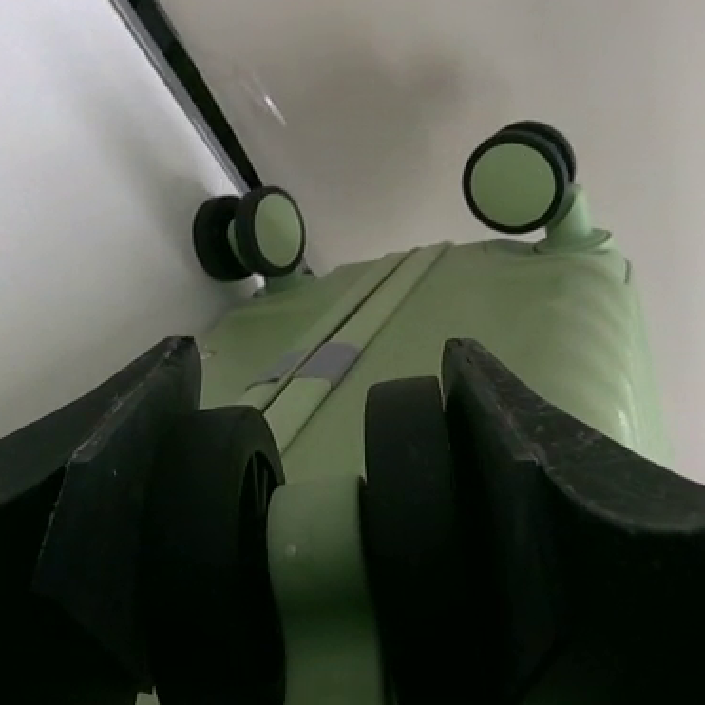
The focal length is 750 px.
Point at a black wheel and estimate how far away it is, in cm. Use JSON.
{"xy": [211, 616], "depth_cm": 9.4}
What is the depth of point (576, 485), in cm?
7.4
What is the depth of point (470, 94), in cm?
45.3
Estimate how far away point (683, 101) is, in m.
0.431
